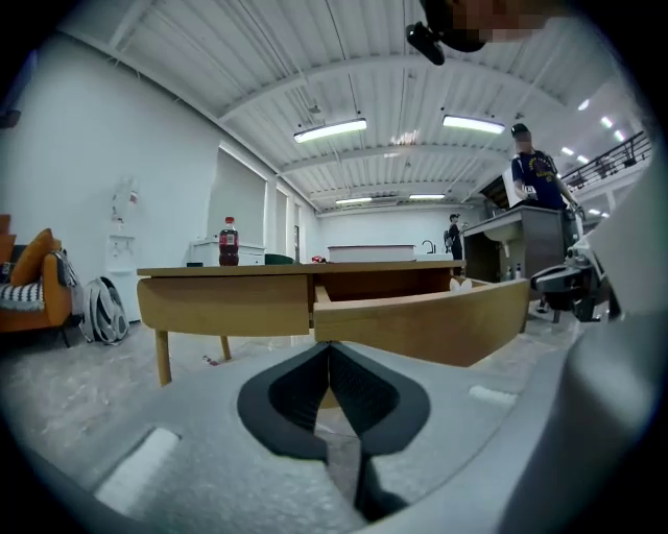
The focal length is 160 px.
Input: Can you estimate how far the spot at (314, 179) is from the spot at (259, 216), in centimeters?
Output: Straight line: 211.4 cm.
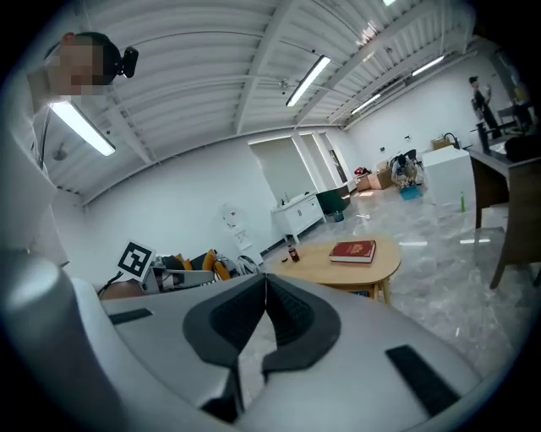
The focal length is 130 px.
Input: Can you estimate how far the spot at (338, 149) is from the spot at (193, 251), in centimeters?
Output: Straight line: 566.1 cm.
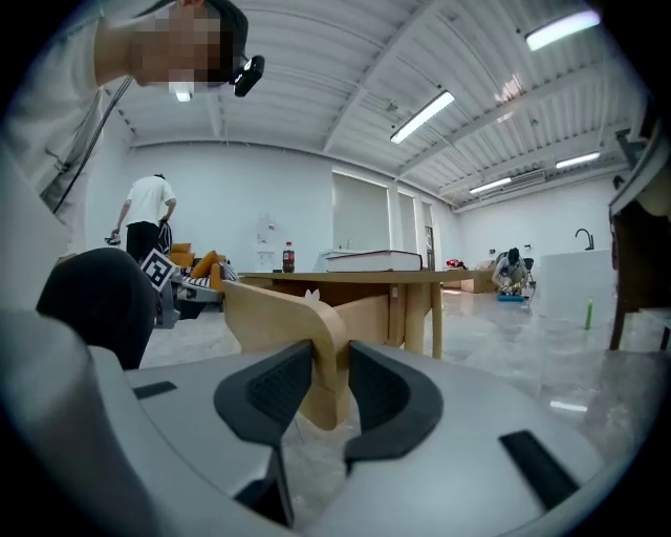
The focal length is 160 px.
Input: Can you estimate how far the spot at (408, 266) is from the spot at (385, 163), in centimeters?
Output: Straight line: 385.3 cm.
